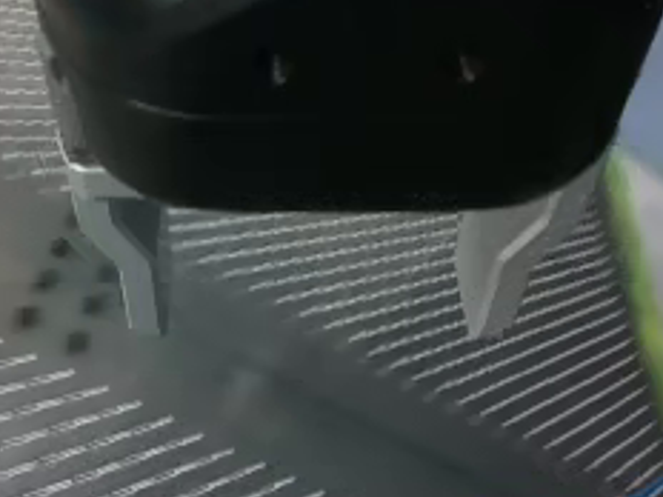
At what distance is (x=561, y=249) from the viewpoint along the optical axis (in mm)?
892

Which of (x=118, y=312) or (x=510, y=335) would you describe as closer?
(x=118, y=312)

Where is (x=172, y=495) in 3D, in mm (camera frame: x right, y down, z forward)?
(-80, 125, 428)

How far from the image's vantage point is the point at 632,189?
1.150m

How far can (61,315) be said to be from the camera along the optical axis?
1.515ft

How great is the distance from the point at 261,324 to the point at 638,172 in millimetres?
801

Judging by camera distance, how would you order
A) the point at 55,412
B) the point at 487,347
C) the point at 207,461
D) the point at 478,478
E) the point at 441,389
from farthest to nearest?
the point at 487,347
the point at 441,389
the point at 478,478
the point at 207,461
the point at 55,412

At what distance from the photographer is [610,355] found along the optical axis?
80.2 centimetres

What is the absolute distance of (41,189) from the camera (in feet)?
1.701

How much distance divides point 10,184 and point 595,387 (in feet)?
1.656

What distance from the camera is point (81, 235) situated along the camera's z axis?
0.512 meters

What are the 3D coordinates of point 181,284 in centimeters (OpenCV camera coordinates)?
(-9.4, 2.2, 53.6)

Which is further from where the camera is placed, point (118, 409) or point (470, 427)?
point (470, 427)

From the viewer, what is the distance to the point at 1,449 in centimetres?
38.9

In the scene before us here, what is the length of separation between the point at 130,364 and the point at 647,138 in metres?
1.123

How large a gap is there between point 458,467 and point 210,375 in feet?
0.611

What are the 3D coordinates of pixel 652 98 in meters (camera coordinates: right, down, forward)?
(0.500, -0.233, 1.430)

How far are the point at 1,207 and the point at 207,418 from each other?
0.561 feet

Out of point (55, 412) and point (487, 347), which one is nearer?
point (55, 412)

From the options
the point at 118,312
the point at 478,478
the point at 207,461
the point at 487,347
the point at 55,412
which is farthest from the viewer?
the point at 487,347

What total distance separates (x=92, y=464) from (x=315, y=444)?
147 millimetres

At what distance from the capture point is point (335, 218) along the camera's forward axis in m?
0.691

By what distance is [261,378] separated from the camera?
52.3 cm
